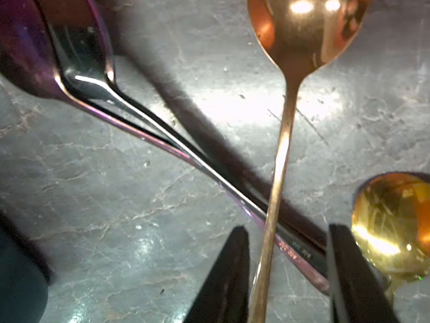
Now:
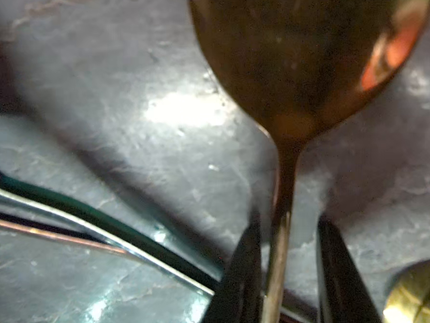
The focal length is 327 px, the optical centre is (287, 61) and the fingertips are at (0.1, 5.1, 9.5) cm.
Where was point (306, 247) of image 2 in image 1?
[299, 162]
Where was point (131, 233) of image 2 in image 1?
[187, 141]
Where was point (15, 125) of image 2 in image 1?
[119, 62]
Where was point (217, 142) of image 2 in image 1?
[247, 79]
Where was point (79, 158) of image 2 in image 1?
[156, 88]
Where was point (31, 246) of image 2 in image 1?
[105, 158]
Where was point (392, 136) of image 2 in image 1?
[357, 79]
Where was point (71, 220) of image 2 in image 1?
[155, 125]
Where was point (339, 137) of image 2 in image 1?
[324, 78]
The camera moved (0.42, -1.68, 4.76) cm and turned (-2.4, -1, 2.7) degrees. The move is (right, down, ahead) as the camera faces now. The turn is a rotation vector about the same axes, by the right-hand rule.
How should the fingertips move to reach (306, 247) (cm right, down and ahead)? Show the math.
Same point in image 1: (299, 162)
Lens distortion: small
With the camera's turn undone = (299, 162) rotated by (2.4, 1, -2.7) degrees = (309, 146)
Disparity in y = 146 − 247 = -101 px
Pixels from centre = 146 − 61 = 85 px
Depth = (focal length × move down − pixels from centre × move ahead) / disparity = (327 × (-1.68) − 85 × 4.76) / (-101) = (-549.36 − 404.6) / (-101) = -953.96 / (-101) = 9.4 cm
Right of the camera ≈ 0.5 cm
Down from the camera ≈ 5.0 cm
From the fingertips = (right, down, depth) − fingertips = (0.5, 5.0, 9.4) − (0.1, 5.1, 9.5) = (0.4, -0.1, -0.1) cm
Would closing now pinch that exact spot? yes
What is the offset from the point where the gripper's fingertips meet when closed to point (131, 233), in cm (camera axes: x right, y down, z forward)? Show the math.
Same point in image 1: (187, 141)
Lens distortion: small
With the camera's turn undone = (187, 141) rotated by (2.4, 1, -2.7) degrees = (198, 131)
Disparity in y = 131 − 233 = -102 px
Pixels from centre = 131 − 61 = 70 px
Depth = (focal length × move down − pixels from centre × move ahead) / disparity = (327 × (-1.68) − 70 × 4.76) / (-102) = (-549.36 − 333.2) / (-102) = -882.56 / (-102) = 8.7 cm
Right of the camera ≈ -4.1 cm
Down from the camera ≈ 4.3 cm
From the fingertips = (right, down, depth) − fingertips = (-4.1, 4.3, 8.7) − (0.1, 5.1, 9.5) = (-4.2, -0.8, -0.8) cm
Would closing now pinch that exact spot? maybe
